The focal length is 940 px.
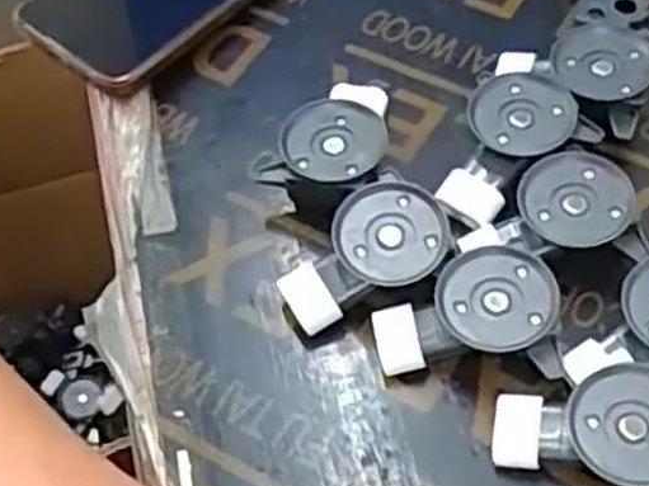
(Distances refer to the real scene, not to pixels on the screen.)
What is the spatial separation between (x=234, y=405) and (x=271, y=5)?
210 millimetres

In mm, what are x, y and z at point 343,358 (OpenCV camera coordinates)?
(8, 44, 359)

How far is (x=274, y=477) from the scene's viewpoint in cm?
33.6

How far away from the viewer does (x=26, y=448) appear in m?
0.311

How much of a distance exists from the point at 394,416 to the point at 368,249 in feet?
0.206

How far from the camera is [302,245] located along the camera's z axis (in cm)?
39.1

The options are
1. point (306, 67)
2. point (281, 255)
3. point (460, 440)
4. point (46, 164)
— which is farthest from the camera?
point (46, 164)

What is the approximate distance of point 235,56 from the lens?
0.448 metres

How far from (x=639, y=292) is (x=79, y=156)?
1.920 feet

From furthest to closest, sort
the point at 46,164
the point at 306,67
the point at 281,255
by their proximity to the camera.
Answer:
the point at 46,164, the point at 306,67, the point at 281,255

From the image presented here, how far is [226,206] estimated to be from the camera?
0.404m

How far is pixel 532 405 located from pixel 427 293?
56 mm

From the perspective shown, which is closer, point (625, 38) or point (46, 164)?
point (625, 38)

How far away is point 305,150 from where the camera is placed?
1.253ft

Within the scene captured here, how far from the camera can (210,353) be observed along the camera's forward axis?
366 millimetres

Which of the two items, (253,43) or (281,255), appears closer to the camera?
(281,255)

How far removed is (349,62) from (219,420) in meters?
0.185

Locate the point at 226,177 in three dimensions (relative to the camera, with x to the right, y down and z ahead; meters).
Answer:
(-0.042, -0.028, 0.410)

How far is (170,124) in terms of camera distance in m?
0.429

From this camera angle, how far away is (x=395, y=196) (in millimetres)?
363

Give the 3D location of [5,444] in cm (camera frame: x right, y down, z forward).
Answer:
(-10.3, 6.5, 30.9)

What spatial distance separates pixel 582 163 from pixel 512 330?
78mm
